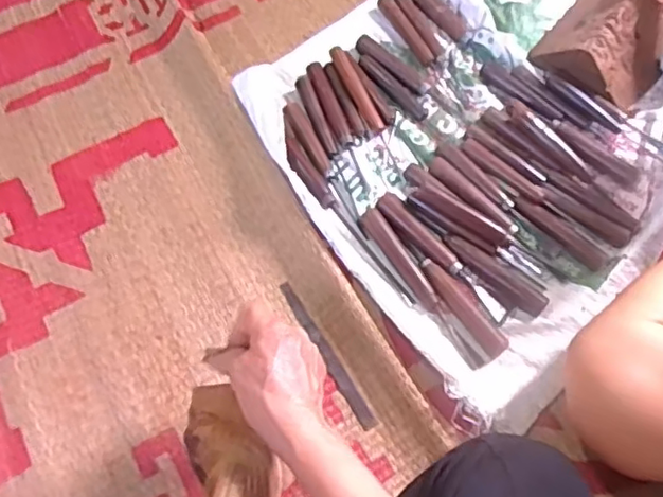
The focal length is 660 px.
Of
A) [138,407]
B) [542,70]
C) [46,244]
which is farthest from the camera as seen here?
[542,70]

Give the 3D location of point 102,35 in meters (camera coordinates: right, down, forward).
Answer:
(-0.284, -0.265, 0.791)

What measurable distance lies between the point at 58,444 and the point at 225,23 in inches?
20.18

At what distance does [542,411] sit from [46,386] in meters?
0.46

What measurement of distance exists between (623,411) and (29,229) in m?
0.59

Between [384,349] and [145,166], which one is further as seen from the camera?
[145,166]

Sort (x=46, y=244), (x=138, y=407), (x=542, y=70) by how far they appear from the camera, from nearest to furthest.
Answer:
(x=138, y=407) < (x=46, y=244) < (x=542, y=70)

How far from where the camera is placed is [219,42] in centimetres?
79.5

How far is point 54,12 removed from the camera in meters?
0.80

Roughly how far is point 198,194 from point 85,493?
30.2cm

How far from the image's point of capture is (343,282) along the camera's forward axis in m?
0.65

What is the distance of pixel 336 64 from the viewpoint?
0.76 metres

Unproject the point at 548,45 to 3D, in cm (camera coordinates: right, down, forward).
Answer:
(26.5, -25.0, 78.0)

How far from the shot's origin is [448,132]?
2.433 ft

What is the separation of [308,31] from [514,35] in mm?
258

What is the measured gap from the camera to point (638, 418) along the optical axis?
507mm

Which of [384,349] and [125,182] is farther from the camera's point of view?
[125,182]

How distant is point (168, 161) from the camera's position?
0.73 metres

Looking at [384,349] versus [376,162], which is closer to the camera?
[384,349]

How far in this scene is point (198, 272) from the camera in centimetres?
67.9

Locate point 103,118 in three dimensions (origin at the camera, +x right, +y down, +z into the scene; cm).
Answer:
(-26.4, -15.3, 75.0)

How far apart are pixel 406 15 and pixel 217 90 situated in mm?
257

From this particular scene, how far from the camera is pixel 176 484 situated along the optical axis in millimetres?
598
